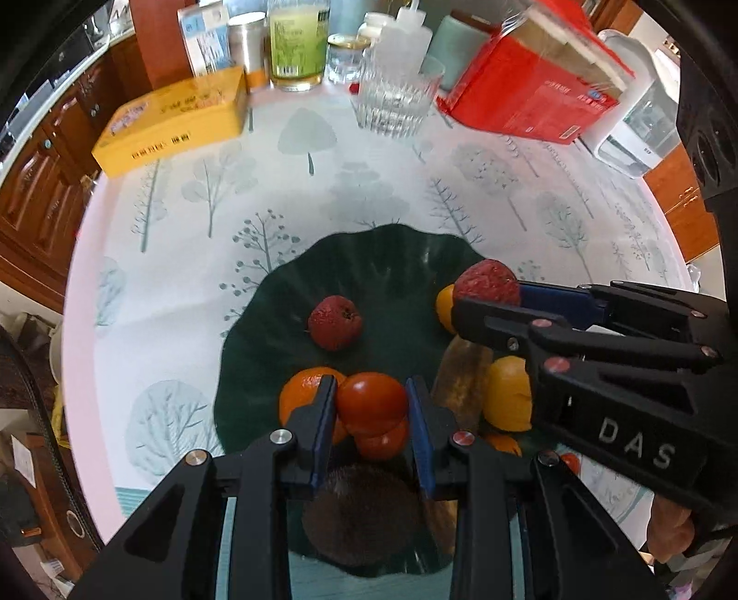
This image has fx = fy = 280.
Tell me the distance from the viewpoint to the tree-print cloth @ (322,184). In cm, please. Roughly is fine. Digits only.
23

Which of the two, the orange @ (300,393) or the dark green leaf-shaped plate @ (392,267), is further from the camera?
dark green leaf-shaped plate

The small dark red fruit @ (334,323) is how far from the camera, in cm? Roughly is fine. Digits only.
16

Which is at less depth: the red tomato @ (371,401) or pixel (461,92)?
red tomato @ (371,401)

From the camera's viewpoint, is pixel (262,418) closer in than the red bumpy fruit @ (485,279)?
no

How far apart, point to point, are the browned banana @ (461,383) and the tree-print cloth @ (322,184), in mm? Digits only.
193

